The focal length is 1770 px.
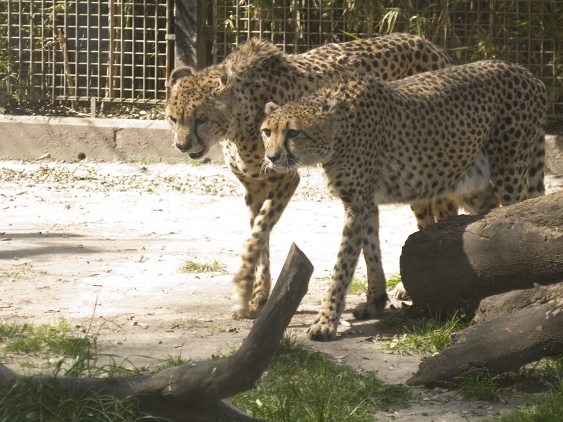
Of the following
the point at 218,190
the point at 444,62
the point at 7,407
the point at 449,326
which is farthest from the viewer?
the point at 218,190

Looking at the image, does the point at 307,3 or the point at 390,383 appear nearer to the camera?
the point at 390,383

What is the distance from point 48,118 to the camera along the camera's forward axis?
2062 cm

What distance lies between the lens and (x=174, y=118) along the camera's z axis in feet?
35.2

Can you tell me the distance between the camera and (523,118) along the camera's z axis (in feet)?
36.8

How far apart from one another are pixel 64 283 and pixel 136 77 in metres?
9.52

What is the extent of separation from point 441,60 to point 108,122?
317 inches

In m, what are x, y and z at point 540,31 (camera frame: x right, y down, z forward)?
(2.71, -1.88, 18.60)

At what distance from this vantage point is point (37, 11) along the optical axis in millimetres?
21885

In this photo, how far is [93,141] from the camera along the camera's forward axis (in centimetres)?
2034

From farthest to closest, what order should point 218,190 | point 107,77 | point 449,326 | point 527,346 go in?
point 107,77, point 218,190, point 449,326, point 527,346

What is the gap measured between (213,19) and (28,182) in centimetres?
349

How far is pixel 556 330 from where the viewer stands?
25.4 ft

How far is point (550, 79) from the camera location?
62.8 feet

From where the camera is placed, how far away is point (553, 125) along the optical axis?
1983cm

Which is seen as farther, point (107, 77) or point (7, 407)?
point (107, 77)

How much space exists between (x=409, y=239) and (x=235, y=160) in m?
1.62

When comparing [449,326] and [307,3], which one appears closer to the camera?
[449,326]

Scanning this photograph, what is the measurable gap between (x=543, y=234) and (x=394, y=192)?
6.10 feet

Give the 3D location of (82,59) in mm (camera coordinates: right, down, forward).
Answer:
(-2456, -1875, 21936)

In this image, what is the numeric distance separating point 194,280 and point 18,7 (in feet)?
35.3

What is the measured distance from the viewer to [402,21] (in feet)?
63.5

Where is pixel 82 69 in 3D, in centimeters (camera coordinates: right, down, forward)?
(-246, -175, 2194)
